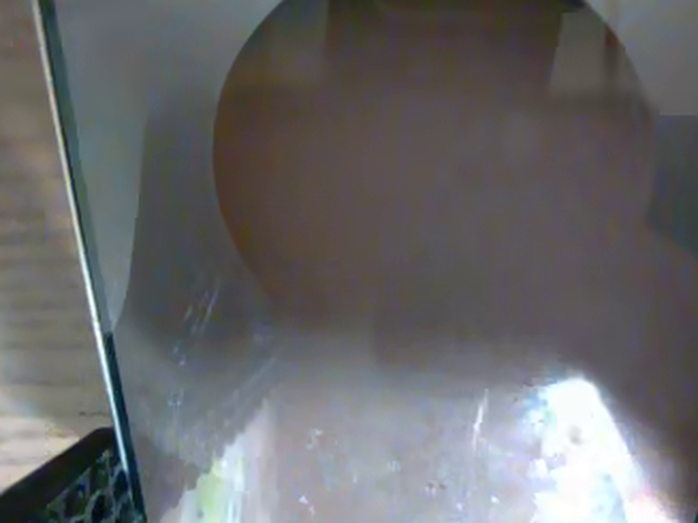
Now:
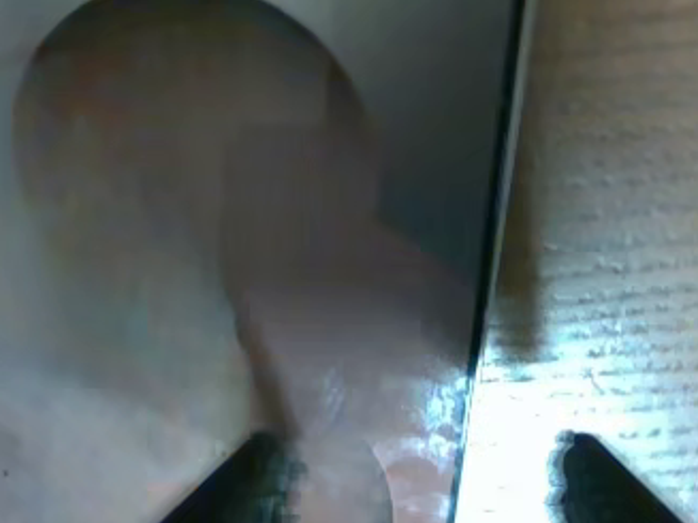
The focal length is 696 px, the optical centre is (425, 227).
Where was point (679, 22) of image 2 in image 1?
out of view
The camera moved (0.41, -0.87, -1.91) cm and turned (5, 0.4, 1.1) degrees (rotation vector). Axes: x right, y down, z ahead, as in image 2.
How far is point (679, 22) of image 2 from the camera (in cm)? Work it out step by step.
Match in image 1: out of view, so can't triangulate
Estimated depth ≈ 9.3 cm
